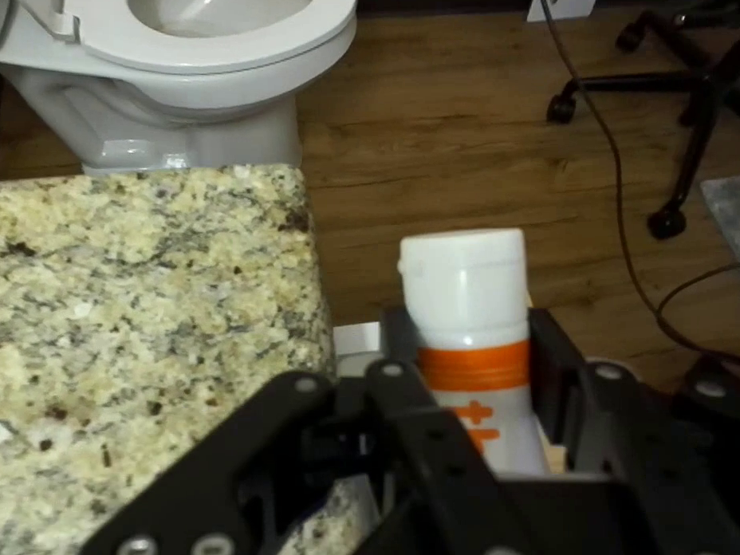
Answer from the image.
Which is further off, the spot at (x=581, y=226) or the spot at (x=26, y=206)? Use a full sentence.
Of the spot at (x=581, y=226) and the spot at (x=26, y=206), the one sitting further away is the spot at (x=581, y=226).
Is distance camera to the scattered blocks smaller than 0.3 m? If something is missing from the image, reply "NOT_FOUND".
NOT_FOUND
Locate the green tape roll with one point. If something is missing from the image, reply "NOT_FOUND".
NOT_FOUND
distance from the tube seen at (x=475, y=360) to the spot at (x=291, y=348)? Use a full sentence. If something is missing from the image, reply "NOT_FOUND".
The tube seen at (x=475, y=360) and the spot at (x=291, y=348) sit about 0.10 m from each other.
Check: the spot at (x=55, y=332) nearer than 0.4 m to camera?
yes
